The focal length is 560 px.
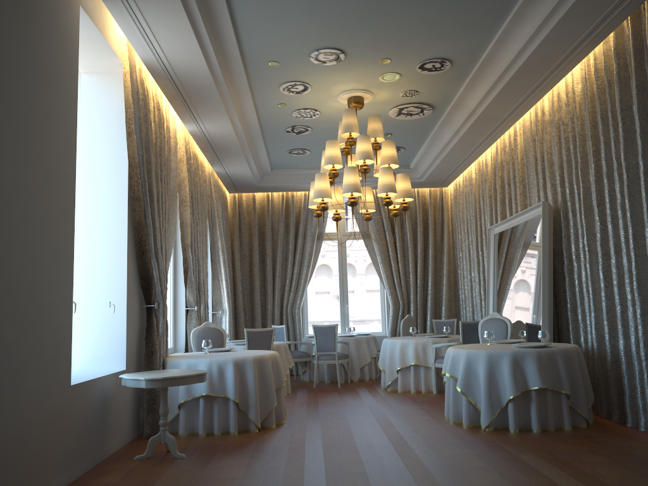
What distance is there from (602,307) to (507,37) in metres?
3.20

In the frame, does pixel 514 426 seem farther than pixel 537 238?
No

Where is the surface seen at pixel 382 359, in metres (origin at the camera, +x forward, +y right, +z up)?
(9.50, 0.99, -1.97)

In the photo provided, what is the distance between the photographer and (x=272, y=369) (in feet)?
21.9

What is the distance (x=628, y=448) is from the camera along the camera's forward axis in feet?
16.3

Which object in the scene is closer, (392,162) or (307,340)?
(392,162)

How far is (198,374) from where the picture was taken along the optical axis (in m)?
5.26

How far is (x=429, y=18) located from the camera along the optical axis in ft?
19.3

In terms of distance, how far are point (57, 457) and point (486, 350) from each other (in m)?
4.22

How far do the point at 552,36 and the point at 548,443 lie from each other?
408 centimetres

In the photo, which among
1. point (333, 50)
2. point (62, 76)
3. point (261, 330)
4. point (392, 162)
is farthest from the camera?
point (261, 330)

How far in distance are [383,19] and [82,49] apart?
3.13 m

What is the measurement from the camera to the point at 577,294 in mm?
6932

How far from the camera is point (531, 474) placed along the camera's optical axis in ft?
14.0

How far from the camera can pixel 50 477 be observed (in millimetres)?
4145

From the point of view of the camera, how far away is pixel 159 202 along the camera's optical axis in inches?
266

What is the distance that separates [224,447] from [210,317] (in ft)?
19.0

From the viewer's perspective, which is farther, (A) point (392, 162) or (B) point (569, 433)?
(A) point (392, 162)

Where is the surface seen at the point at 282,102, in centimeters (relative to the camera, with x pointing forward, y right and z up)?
(806, -60, 202)

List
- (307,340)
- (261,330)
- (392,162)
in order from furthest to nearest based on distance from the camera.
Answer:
(307,340), (261,330), (392,162)

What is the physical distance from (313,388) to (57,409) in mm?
5935

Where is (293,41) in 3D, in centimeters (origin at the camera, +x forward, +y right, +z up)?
(630, -34, 226)

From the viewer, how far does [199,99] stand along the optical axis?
7.18 metres
